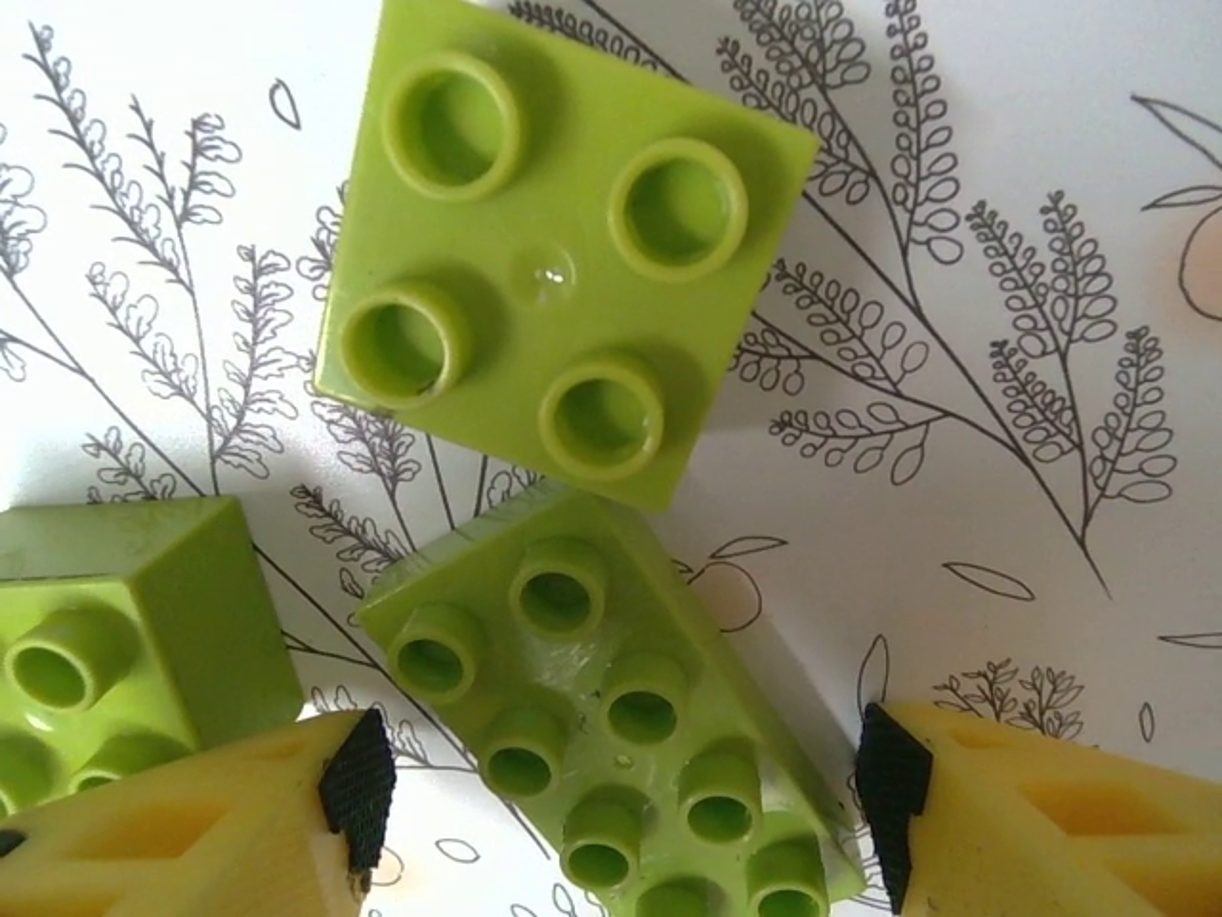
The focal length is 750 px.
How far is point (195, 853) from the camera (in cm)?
6.1
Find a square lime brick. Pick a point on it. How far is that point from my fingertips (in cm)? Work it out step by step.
Where the fingertips would meet: pixel (626, 742), depth ≈ 9.3 cm
Square lime brick: pixel (564, 249), depth ≈ 5.5 cm
Ahead = object depth − fingertip depth = 5.5 − 9.3 = -3.8 cm
Right of the fingertips ≈ -0.5 cm
Down from the fingertips ≈ -5.1 cm
Total distance = √(ahead² + right² + down²) = √((-3.8)² + (-0.5)² + (-5.1)²) = 6.4 cm
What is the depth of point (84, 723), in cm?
7.8
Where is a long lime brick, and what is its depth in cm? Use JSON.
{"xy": [611, 736], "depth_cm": 8.0}
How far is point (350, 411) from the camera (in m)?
0.083
